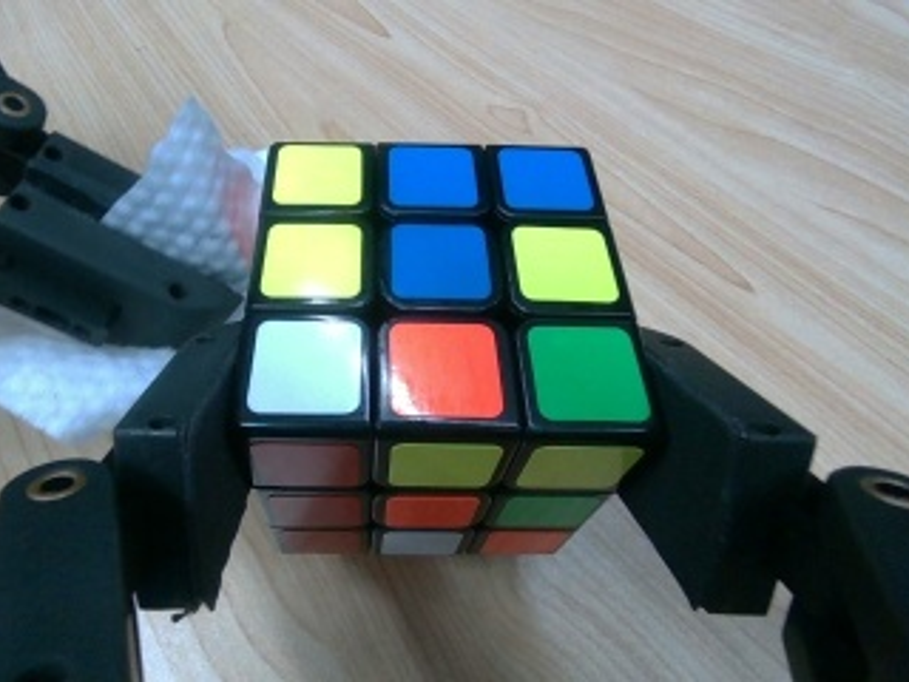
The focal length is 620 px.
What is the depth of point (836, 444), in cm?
15.1
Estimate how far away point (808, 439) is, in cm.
6.2
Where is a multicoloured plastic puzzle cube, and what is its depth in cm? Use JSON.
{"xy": [436, 302], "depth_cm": 7.9}
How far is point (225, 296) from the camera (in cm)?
10.5
